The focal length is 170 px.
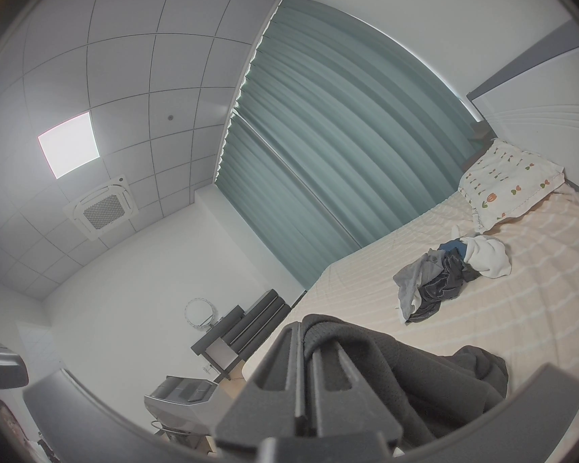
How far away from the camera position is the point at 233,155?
270.1 cm

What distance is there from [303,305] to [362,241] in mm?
1059

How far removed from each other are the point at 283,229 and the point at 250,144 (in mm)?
1399

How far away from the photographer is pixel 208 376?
2230mm

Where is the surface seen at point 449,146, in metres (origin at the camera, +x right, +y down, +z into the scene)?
(1.298, -0.705, 1.003)

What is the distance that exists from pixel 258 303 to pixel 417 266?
2760 mm

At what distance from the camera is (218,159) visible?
2958mm

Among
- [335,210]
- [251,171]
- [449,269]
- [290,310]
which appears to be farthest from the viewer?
[290,310]

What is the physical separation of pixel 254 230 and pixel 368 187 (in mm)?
2347

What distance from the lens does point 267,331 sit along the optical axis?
105.09 inches

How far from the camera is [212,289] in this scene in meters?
2.937

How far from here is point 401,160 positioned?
4.364 feet

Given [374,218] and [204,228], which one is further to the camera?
[204,228]

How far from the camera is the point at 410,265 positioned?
1.901ft

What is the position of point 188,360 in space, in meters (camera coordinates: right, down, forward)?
(-1.678, 2.089, 2.233)

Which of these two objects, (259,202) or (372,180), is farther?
(259,202)

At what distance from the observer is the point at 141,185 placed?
2.091 meters

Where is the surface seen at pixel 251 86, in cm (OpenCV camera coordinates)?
(-51.6, -185.9, 184.0)

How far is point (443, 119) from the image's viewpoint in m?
0.942

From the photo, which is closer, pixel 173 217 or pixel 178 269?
pixel 178 269

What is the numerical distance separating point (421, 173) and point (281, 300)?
2813 millimetres

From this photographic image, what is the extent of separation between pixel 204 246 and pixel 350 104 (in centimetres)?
324.2

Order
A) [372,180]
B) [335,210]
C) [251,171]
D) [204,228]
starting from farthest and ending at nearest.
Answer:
[204,228], [251,171], [335,210], [372,180]
